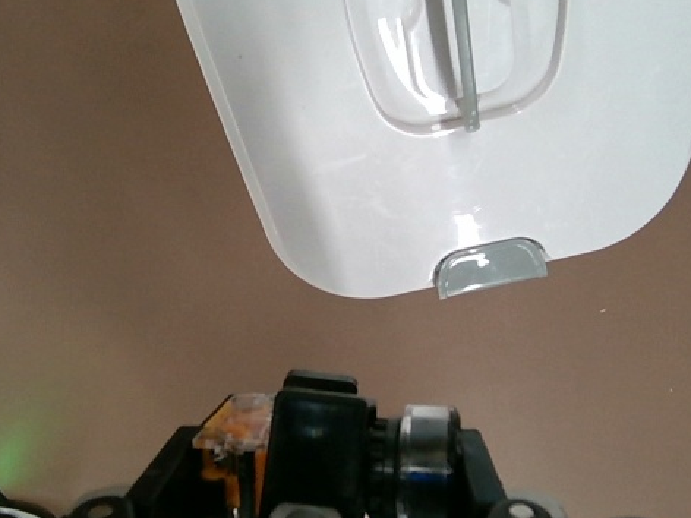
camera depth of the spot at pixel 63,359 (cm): 55.5
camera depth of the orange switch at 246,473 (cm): 13.3
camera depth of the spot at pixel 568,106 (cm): 27.4
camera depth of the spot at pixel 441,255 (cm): 31.9
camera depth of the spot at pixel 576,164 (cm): 29.0
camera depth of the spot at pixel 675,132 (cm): 28.1
